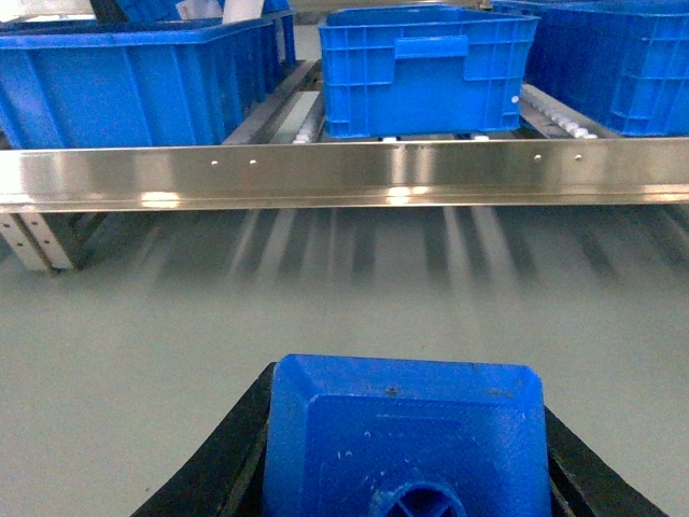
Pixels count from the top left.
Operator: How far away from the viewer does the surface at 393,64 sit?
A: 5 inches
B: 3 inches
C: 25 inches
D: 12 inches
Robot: C
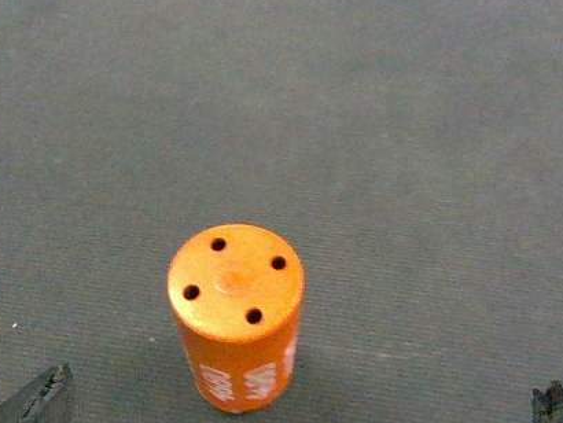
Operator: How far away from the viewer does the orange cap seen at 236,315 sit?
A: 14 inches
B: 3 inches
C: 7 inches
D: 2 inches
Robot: C
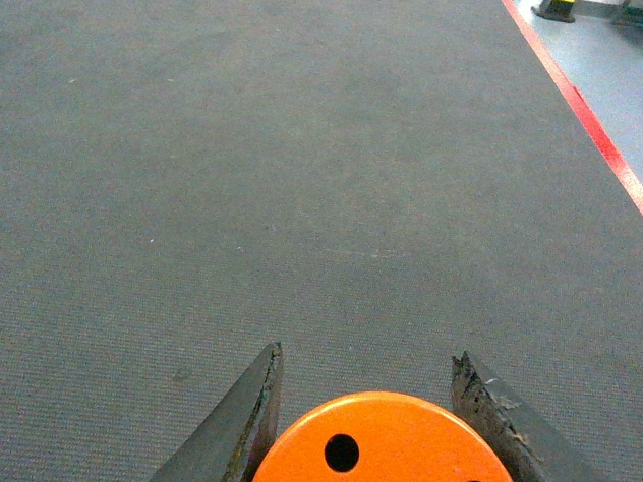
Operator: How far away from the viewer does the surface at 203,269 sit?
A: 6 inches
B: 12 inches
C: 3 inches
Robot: B
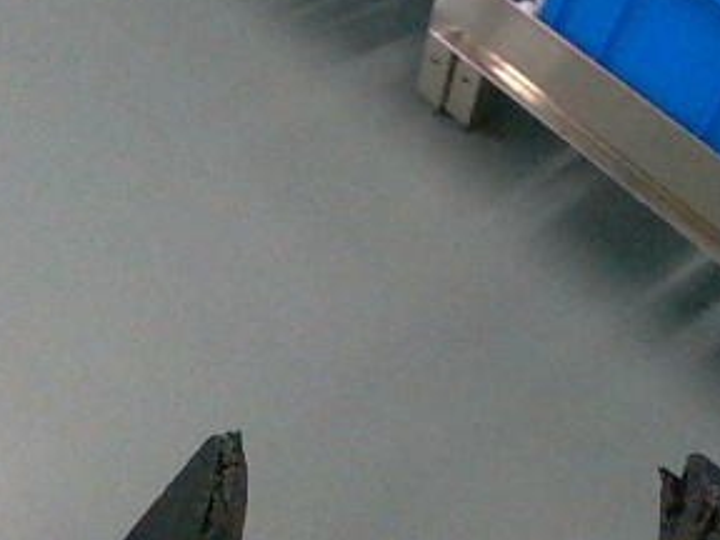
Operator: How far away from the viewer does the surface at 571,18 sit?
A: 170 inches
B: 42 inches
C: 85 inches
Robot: B
